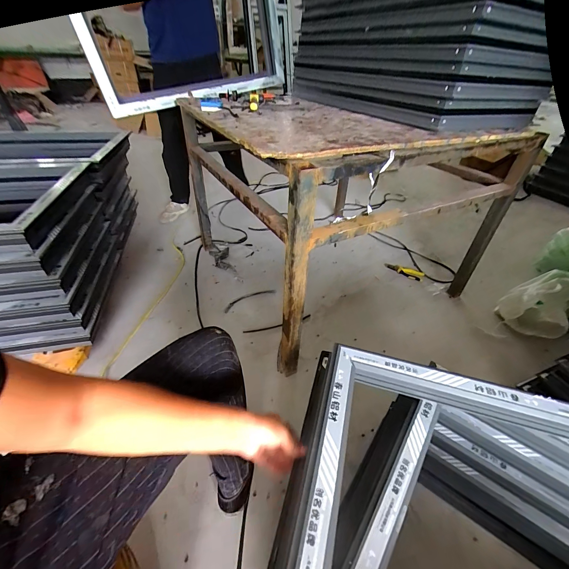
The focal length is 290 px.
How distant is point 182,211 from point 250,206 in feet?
3.86

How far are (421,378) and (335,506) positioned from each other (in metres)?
0.27

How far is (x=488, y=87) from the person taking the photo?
838 millimetres

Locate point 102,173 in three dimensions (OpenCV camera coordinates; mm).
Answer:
(-752, -458, 1196)

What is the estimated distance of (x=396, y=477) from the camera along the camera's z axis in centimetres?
47.2

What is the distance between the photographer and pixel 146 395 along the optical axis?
14.49 inches

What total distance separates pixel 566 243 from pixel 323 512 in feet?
5.82

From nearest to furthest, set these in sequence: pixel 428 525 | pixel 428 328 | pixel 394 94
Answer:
pixel 428 525 < pixel 394 94 < pixel 428 328

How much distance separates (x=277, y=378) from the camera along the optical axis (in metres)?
1.05

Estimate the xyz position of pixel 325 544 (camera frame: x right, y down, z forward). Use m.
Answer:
(0.049, 0.308, 0.343)

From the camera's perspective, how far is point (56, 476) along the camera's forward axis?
354mm

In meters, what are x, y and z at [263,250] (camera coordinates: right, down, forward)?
(-0.120, -0.193, 1.651)

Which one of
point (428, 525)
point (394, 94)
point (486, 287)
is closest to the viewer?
point (428, 525)

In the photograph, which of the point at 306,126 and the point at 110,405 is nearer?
the point at 110,405

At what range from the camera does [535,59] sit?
829 mm

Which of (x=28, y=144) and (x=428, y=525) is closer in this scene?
(x=428, y=525)

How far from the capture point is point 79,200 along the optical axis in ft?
3.33

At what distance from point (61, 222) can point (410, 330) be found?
1322 mm

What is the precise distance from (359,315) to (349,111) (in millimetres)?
814

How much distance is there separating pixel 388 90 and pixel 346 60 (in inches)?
11.24

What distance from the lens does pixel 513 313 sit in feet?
3.84

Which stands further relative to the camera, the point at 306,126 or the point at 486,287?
the point at 486,287

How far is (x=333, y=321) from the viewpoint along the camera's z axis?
1.29m
